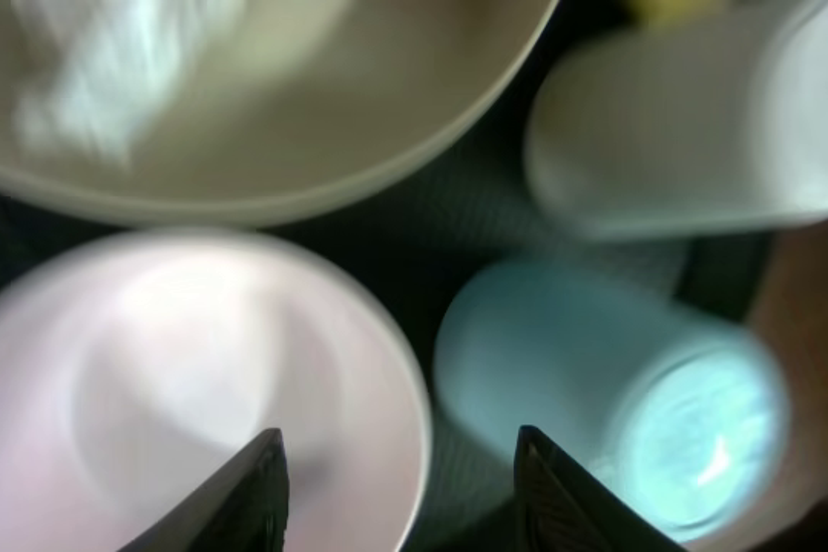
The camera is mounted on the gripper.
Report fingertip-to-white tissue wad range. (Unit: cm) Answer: 10.5
